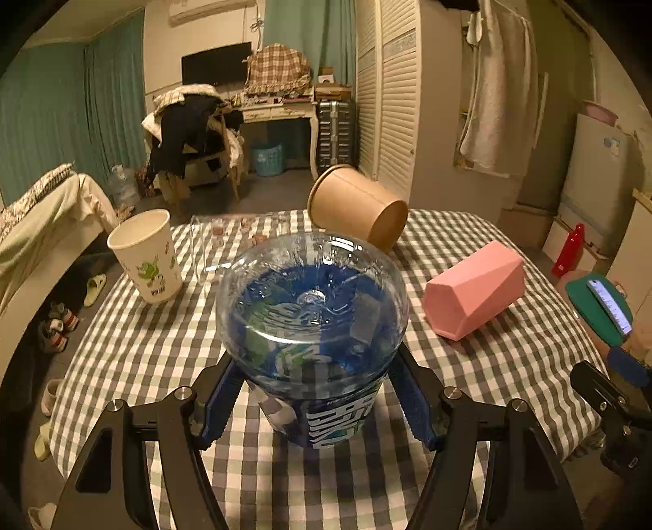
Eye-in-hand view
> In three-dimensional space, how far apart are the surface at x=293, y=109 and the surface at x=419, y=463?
85.5 in.
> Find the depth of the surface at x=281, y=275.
3.7 in.
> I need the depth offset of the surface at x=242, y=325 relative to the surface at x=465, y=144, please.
-30.9 in.
